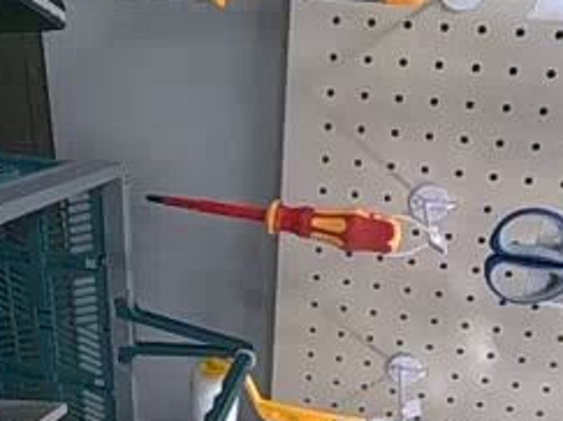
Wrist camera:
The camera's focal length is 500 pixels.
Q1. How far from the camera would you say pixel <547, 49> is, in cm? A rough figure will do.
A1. It's about 38 centimeters away.

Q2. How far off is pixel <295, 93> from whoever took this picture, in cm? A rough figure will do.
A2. Estimated at 44 centimeters.

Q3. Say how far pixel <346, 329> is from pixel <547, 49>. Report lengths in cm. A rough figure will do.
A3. 31 centimeters or so.

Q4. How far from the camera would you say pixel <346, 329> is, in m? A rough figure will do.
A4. Approximately 0.49 meters.

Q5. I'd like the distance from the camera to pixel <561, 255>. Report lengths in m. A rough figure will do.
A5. Somewhere near 0.34 meters.

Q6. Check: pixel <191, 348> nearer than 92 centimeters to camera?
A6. yes

